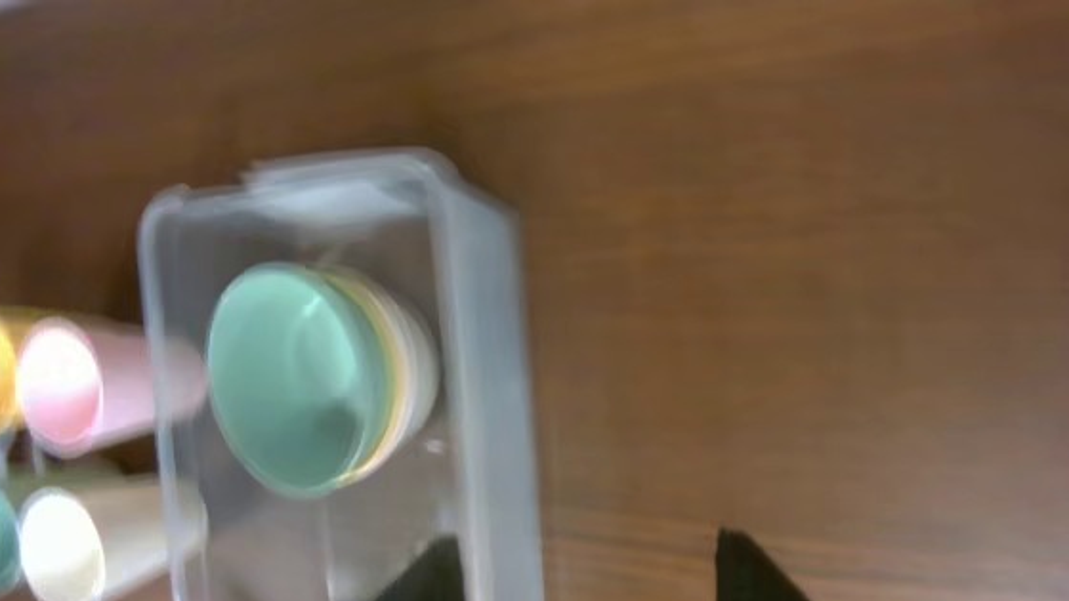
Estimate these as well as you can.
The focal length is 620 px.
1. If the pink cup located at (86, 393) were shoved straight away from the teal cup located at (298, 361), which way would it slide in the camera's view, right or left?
left
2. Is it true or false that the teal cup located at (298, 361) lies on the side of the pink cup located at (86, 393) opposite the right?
false
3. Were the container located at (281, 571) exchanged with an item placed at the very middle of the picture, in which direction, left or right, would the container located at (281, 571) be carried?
right
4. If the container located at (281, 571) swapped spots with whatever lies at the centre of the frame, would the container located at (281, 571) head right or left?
right
